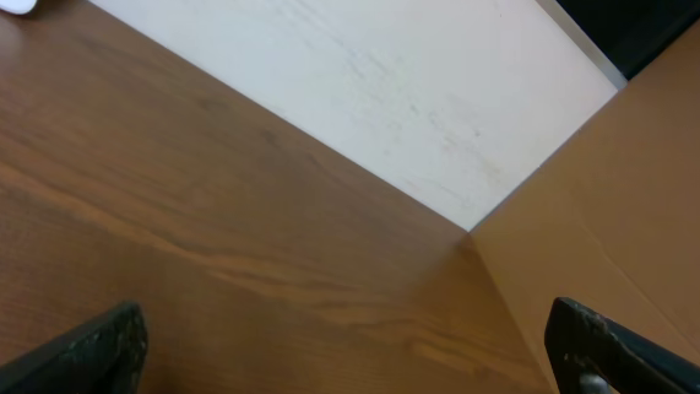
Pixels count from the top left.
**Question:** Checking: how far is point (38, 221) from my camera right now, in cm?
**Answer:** 24.5 cm

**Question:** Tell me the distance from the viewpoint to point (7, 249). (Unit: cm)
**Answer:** 22.2 cm

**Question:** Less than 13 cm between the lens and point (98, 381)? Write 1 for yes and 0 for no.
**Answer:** 1

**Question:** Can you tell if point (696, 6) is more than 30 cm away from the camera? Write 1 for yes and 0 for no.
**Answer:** 1

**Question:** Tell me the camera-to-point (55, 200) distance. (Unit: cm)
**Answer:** 26.2 cm

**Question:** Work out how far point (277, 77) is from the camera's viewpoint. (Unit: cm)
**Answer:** 57.1 cm

